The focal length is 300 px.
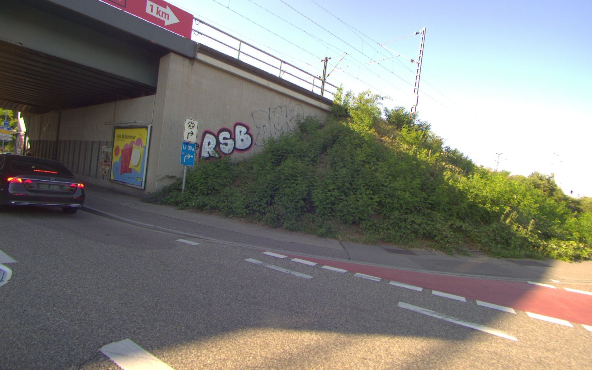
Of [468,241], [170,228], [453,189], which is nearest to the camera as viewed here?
[170,228]

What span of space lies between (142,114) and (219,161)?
398 cm

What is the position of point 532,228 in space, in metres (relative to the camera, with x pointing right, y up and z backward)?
(9.71, -1.40, -12.54)

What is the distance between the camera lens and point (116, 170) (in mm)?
15130

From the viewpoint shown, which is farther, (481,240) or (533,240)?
(533,240)

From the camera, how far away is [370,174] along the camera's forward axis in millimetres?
11307

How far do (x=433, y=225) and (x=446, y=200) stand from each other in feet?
3.67

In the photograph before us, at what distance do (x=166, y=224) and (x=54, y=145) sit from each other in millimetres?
20209

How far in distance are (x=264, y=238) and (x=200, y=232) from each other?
5.69ft

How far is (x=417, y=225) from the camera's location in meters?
10.4

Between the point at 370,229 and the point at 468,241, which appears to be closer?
the point at 370,229

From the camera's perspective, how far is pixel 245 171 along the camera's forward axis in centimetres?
1348

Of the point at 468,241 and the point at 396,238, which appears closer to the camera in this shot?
the point at 396,238

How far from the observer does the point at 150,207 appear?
11.0m

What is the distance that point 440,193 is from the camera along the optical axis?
11.0 meters

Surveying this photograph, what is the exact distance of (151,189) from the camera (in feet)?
42.6

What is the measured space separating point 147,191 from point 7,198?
608cm

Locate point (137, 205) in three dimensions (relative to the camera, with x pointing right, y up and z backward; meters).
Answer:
(-5.90, -0.43, -11.24)

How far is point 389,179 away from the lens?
10373mm

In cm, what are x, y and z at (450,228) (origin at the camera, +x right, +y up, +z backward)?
(536, -118, -1066)

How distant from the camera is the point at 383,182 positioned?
441 inches

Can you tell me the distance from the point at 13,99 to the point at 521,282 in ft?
104

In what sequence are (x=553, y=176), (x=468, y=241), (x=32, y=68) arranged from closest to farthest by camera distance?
(x=468, y=241), (x=32, y=68), (x=553, y=176)
